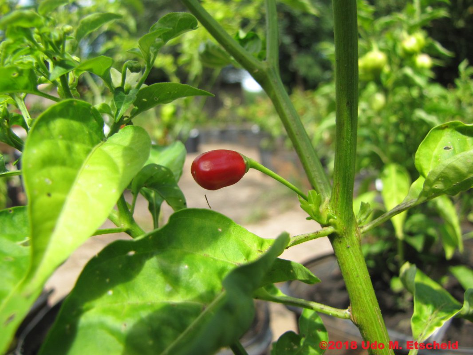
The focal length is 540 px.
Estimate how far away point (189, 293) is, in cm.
12.7
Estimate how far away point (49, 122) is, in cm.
11.7
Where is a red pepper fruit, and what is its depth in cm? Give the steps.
Position in the image: (218, 169)
Edges: (191, 172), (246, 164)
Span in the image = sqrt((246 - 191)^2 + (172 - 164)^2) = 56 px
True span ≈ 1.5 cm
Distance = focal length * true span / span in the image = 540 * 1.5 / 56 = 14.5 cm
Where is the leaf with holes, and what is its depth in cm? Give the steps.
Position in the image: (159, 187)
Edges: (139, 171), (185, 207)
Span in the image = sqrt((185 - 139)^2 + (207 - 171)^2) = 58 px
True span ≈ 1.7 cm
Distance = focal length * true span / span in the image = 540 * 1.7 / 58 = 15.8 cm
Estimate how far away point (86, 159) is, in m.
0.12
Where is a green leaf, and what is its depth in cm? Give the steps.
Position in the image: (73, 179)
Edges: (34, 285), (98, 112)
Span in the image = sqrt((98 - 34)^2 + (285 - 112)^2) = 184 px
True span ≈ 3.9 cm
Distance = focal length * true span / span in the image = 540 * 3.9 / 184 = 11.4 cm
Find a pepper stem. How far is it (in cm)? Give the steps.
Position in the image: (272, 175)
Edges: (240, 154), (307, 197)
Span in the image = sqrt((307 - 240)^2 + (197 - 154)^2) = 80 px
True span ≈ 2.1 cm
Distance = focal length * true span / span in the image = 540 * 2.1 / 80 = 14.2 cm
